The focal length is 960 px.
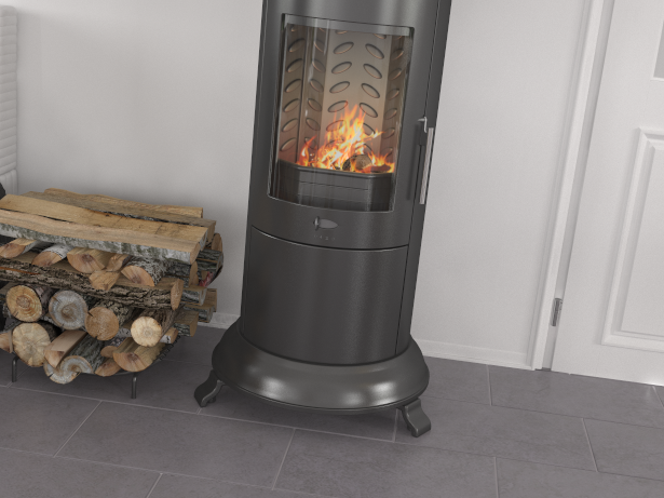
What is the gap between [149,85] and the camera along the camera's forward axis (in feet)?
9.36

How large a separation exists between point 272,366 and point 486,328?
823 millimetres

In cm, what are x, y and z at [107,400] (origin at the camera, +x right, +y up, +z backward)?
(-58, -39, -247)

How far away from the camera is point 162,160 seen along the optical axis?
9.55 ft

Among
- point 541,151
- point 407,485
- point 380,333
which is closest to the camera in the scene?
point 407,485

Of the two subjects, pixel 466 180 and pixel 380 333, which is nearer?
pixel 380 333

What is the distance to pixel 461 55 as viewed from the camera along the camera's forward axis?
2.72 meters

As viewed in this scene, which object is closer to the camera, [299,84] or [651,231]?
[299,84]

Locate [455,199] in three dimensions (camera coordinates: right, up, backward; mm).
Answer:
(364, 147, -2828)

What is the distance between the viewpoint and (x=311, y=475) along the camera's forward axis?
2.19 meters

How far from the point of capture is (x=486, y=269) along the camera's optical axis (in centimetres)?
287

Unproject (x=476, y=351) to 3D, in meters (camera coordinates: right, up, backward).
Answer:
(0.45, -0.32, -2.94)

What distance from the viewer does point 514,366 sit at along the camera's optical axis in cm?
293

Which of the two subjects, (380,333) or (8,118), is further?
(8,118)

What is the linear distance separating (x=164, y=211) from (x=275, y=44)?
2.20 feet

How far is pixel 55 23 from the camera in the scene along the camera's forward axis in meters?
2.84

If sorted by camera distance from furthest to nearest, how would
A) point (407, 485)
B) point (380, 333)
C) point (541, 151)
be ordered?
point (541, 151) > point (380, 333) > point (407, 485)

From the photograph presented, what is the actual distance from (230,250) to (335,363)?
0.72 m

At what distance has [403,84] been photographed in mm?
2216

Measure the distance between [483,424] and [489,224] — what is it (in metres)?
0.62

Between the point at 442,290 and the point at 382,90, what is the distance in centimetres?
89

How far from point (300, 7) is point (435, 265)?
1009 mm

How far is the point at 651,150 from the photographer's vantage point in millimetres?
2728
